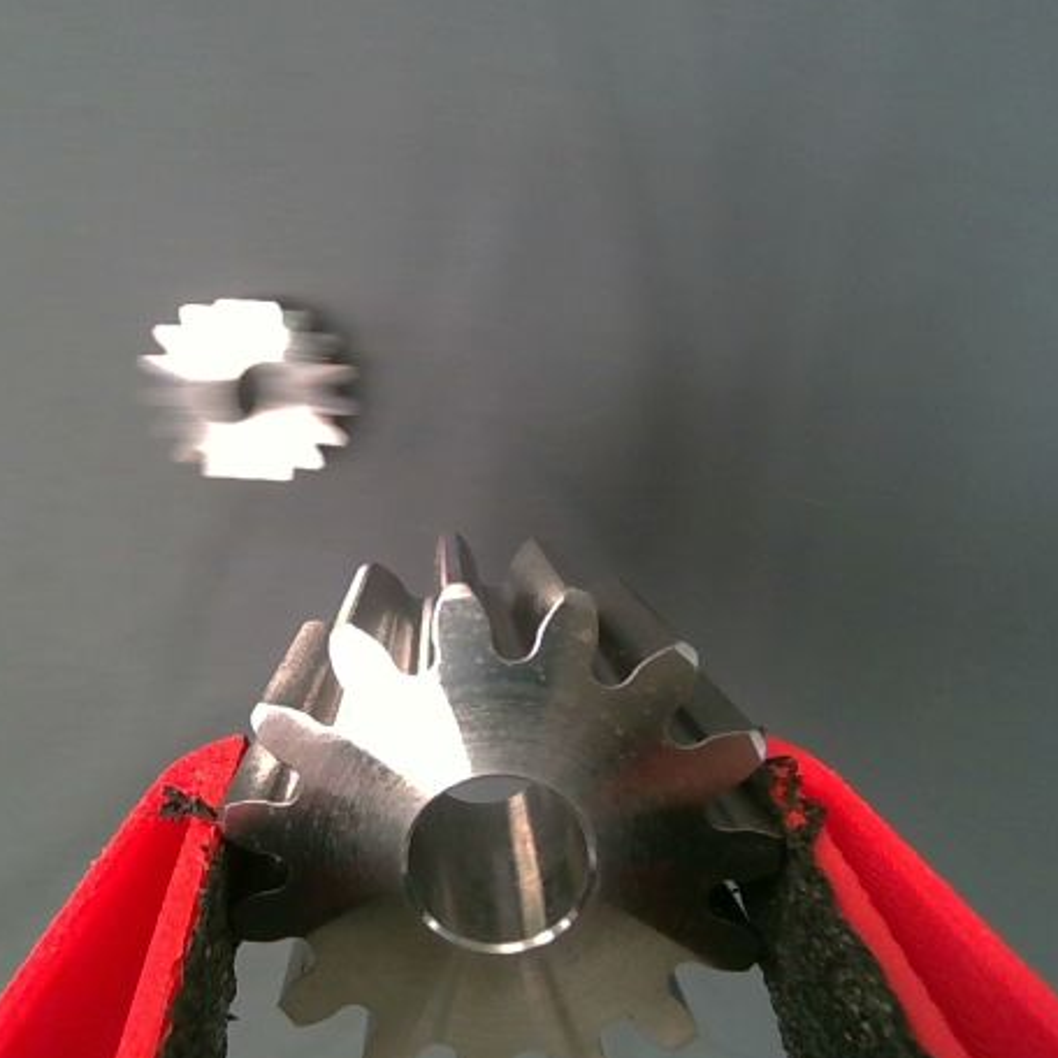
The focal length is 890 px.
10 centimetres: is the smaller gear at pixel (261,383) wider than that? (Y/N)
N
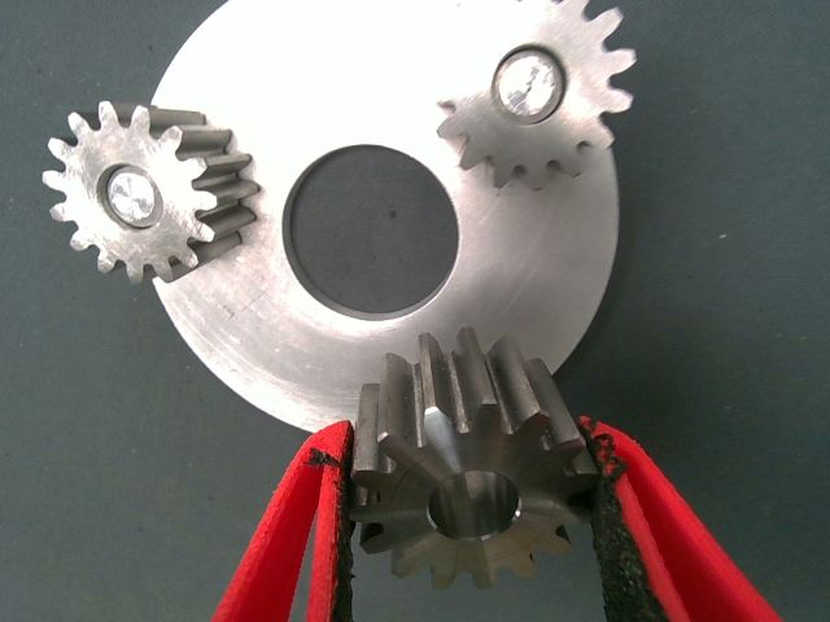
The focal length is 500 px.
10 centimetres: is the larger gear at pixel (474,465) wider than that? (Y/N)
N
